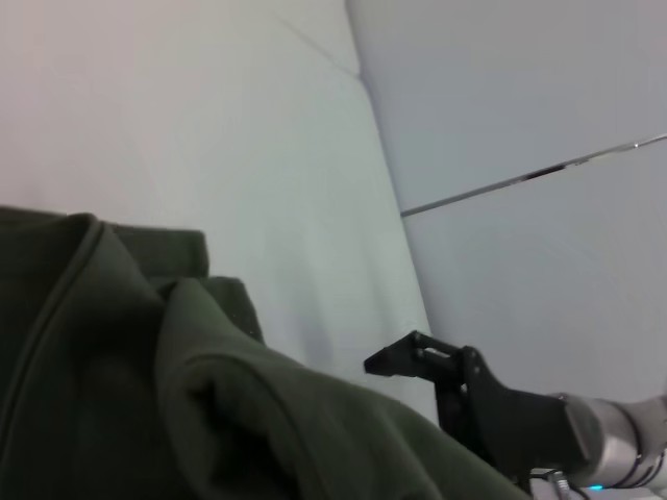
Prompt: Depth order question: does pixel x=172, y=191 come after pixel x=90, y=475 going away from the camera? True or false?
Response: True

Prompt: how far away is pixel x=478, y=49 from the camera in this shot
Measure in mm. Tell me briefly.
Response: The depth is 719 mm.

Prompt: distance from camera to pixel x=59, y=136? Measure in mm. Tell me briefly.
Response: That's 292 mm.

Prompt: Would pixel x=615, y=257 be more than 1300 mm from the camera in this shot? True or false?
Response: False

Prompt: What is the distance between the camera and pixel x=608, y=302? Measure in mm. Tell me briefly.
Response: Close to 677 mm.

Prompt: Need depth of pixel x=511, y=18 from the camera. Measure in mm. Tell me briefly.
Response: It's about 703 mm away.

